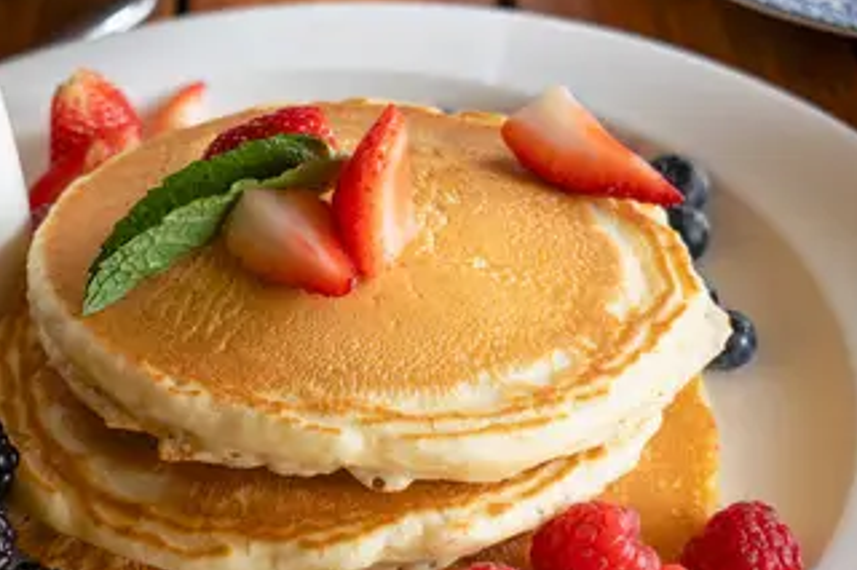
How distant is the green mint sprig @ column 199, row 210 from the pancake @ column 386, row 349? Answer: Approximately 4.9 centimeters.
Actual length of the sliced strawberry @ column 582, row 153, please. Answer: Approximately 4.0 centimeters.
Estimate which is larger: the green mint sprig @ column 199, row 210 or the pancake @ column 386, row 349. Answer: The pancake.
